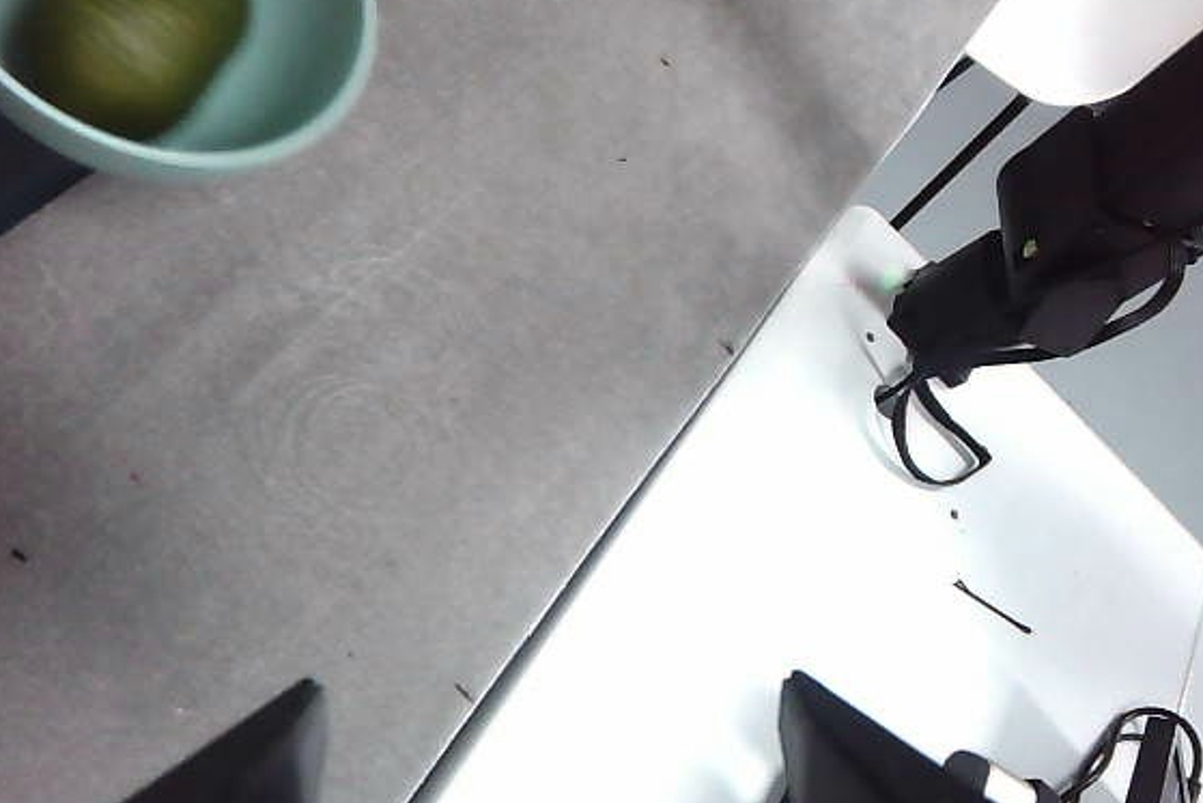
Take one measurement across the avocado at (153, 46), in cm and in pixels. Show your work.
True size ≈ 7.3 cm
Edge pixels: (13, 46), (235, 46)
Size in the image = 235 - 13 = 222 px
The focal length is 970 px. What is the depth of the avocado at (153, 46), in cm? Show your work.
Distance from the camera = focal length × true size / size in the image = 970 × 7.3 / 222 = 31.9 cm
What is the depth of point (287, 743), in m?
0.10
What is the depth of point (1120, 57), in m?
1.16
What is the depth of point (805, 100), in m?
0.57
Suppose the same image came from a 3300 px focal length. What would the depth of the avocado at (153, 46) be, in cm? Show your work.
Distance from the camera = focal length × true size / size in the image = 3300 × 7.3 / 222 = 108.5 cm
